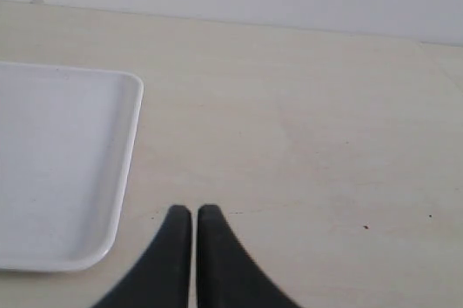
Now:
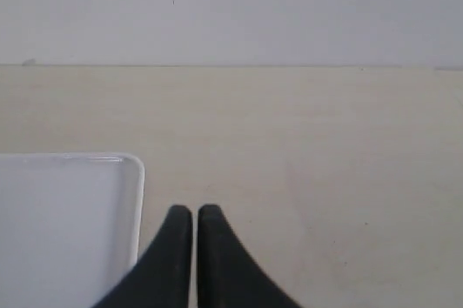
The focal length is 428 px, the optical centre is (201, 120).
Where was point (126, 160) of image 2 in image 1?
[126, 77]
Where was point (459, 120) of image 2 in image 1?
[438, 79]
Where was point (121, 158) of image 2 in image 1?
[121, 75]
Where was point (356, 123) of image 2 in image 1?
[343, 72]
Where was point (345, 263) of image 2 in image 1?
[325, 168]
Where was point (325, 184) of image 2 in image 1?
[312, 112]
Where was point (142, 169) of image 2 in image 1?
[141, 85]
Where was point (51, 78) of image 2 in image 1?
[58, 15]
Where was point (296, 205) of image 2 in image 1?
[283, 125]
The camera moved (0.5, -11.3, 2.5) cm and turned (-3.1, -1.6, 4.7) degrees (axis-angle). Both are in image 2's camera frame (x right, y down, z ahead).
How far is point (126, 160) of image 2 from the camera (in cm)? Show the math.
In image 1: (126, 77)
Lens distortion: small
Corrected for the turn = (126, 77) rotated by (3.1, 1.6, -4.7) degrees = (134, 60)
Disparity in y = 60 - 160 = -100 px
Pixels from centre = 60 - 120 = -60 px
Depth = (focal length * move down - pixels from centre * move ahead) / disparity = (428 * (-11.3) - (-60) * 2.5) / (-100) = (-4836.4 - (-150)) / (-100) = -4686.4 / (-100) = 46.9 cm
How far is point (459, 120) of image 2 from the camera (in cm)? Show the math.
In image 1: (438, 79)
Lens distortion: small
Corrected for the turn = (438, 79) rotated by (3.1, 1.6, -4.7) degrees = (451, 34)
Disparity in y = 34 - 120 = -86 px
Pixels from centre = 34 - 120 = -86 px
Depth = (focal length * move down - pixels from centre * move ahead) / disparity = (428 * (-11.3) - (-86) * 2.5) / (-86) = (-4836.4 - (-215)) / (-86) = -4621.4 / (-86) = 53.7 cm
